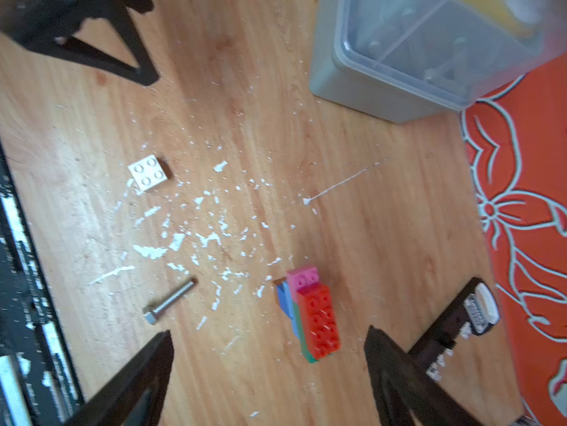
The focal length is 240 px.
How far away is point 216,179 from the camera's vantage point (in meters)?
0.33

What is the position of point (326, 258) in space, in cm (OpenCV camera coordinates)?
(6.8, 6.7, 38.8)

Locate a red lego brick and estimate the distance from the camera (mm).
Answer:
(312, 317), 248 mm

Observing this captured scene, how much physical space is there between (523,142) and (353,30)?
1.284 ft

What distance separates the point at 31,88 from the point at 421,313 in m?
0.65

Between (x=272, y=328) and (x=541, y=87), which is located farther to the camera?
(x=541, y=87)

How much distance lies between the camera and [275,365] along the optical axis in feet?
1.17

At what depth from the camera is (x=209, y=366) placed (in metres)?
0.32

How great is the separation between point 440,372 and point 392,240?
10.05 inches

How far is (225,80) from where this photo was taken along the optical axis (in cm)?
33.2

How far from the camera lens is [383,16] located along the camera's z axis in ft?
0.73

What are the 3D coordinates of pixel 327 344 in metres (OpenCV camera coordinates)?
(0.046, 0.130, 0.260)

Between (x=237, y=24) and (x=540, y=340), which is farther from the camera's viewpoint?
(x=540, y=340)

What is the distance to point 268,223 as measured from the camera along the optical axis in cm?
35.4

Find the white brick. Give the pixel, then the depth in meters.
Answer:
[149, 172], 0.284 meters

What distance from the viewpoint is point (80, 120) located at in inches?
10.73

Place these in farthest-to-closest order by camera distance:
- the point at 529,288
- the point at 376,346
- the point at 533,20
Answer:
1. the point at 529,288
2. the point at 533,20
3. the point at 376,346

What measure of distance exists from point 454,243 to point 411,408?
1.655 feet

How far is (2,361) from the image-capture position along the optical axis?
24.9 centimetres
